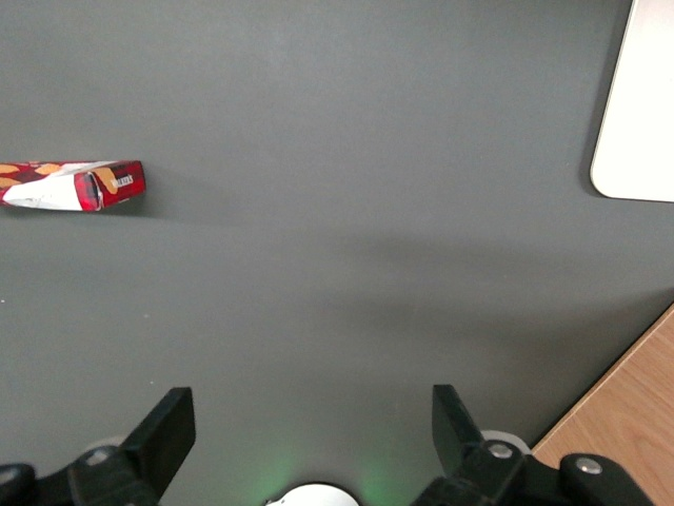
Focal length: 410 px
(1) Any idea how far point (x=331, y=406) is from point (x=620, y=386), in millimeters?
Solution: Close to 401 mm.
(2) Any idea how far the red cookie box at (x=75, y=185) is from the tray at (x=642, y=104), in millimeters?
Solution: Close to 639 mm.
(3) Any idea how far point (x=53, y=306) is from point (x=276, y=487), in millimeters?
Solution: Close to 452 mm.
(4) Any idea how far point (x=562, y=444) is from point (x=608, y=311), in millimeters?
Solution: Close to 196 mm.
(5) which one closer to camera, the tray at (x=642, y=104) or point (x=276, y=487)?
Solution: The tray at (x=642, y=104) sits closer.
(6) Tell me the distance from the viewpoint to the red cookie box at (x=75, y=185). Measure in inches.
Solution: Close to 16.8 in.
